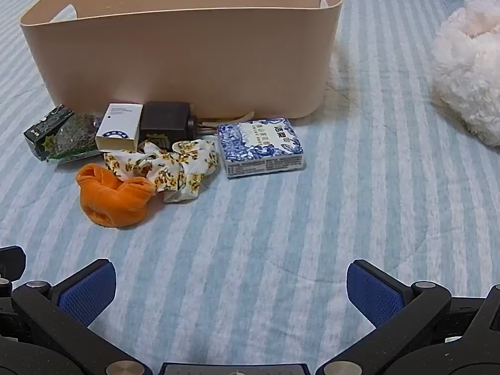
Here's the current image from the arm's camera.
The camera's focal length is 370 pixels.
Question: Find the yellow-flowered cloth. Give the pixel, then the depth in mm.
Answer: (170, 167), 269 millimeters

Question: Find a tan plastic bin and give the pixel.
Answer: (184, 54)

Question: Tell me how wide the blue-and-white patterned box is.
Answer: The real-world width of the blue-and-white patterned box is close to 65 millimeters.

